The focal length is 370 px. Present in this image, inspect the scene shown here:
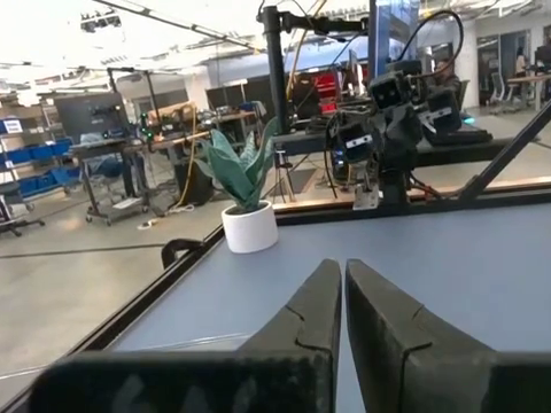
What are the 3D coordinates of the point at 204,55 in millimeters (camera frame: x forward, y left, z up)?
(4869, 898, 1938)

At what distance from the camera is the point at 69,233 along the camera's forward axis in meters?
4.495

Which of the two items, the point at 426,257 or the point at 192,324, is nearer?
the point at 192,324

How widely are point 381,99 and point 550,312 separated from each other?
37.7 cm

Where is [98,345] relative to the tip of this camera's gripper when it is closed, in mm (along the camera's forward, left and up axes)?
(357, 233, -148)

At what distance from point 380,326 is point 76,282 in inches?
132.89

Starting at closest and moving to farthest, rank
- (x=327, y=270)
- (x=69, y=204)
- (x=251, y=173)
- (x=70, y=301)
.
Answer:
(x=327, y=270)
(x=251, y=173)
(x=70, y=301)
(x=69, y=204)

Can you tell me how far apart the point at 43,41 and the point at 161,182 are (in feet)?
7.033

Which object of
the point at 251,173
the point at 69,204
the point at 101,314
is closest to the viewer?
the point at 251,173

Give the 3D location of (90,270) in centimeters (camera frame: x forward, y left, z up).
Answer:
(323.2, 154.2, -53.3)

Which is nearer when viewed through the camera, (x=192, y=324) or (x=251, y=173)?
(x=192, y=324)

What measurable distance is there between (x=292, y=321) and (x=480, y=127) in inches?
44.57

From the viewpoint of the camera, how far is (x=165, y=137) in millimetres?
4783

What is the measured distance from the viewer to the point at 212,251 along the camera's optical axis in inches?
28.30

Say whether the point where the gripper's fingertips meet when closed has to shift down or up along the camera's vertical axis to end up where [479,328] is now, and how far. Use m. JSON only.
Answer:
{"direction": "down", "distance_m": 0.104}

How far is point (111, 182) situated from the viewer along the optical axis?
15.833 feet

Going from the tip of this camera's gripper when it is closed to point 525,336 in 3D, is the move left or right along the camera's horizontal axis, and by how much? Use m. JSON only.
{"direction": "right", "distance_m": 0.220}

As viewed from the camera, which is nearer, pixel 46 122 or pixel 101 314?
pixel 101 314

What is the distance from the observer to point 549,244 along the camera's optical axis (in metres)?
0.492

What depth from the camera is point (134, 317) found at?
524 mm

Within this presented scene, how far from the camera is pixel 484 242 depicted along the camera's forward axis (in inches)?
21.23

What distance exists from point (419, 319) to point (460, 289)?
42.5cm

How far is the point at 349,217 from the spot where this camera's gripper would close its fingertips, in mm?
659

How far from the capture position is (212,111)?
486.1cm

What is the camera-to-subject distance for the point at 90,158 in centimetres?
445.5

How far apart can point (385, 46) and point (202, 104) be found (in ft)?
14.213

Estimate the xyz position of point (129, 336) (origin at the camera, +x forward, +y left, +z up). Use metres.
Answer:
(0.483, 0.184, -0.164)
